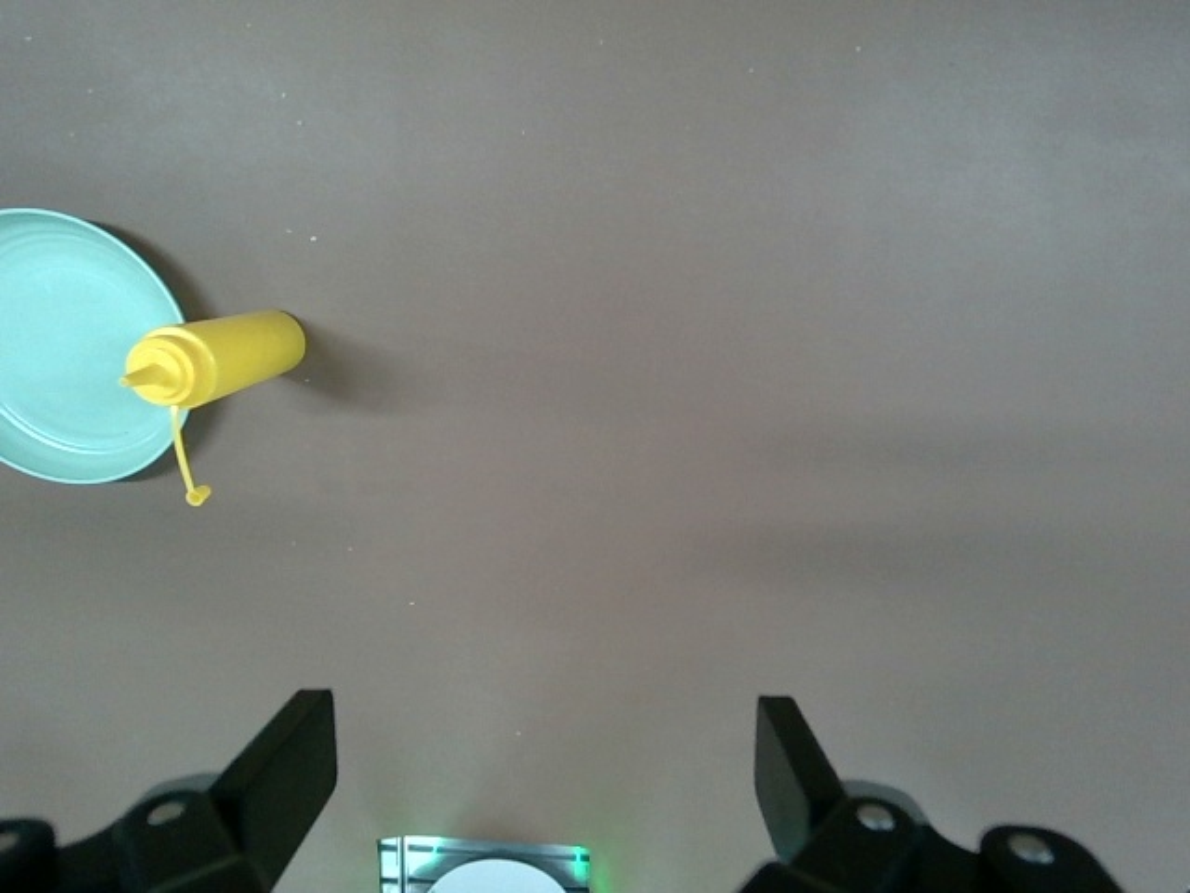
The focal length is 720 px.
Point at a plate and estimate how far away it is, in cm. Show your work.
Pixel: (80, 298)
Opposite edges: (92, 226), (92, 482)
Apparent size = 482 - 226 = 256 px
Actual size ≈ 19.0 cm
Depth = focal length · actual size / apparent size = 720 · 19.0 / 256 = 53.4 cm
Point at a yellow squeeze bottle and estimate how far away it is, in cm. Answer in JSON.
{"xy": [192, 363], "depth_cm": 39.6}
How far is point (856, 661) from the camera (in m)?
0.608
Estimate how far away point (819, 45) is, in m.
0.480
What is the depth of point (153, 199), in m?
0.510
